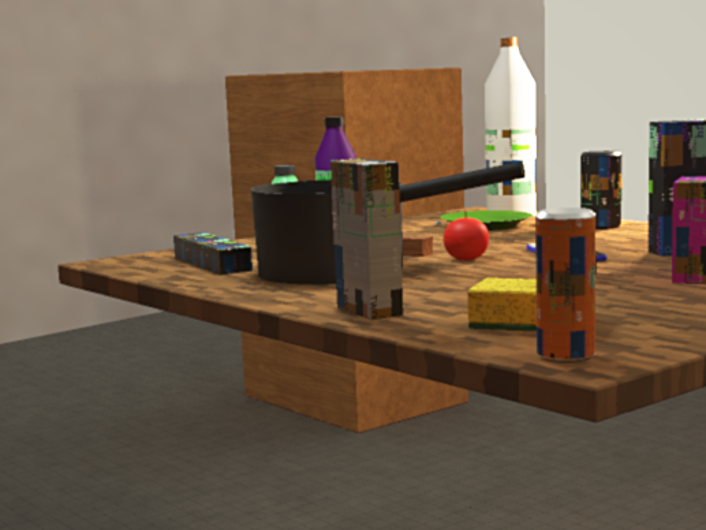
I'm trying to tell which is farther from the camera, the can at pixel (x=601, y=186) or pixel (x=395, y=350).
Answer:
The can at pixel (x=601, y=186).
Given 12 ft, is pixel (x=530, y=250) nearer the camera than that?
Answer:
Yes.
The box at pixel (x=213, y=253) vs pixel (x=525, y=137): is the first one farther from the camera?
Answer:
No.
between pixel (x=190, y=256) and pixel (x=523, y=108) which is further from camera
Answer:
Pixel (x=523, y=108).
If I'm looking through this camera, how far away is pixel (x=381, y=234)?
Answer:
Approx. 4.1 ft.
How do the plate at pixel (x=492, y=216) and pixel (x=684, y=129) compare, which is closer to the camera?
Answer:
Pixel (x=684, y=129).
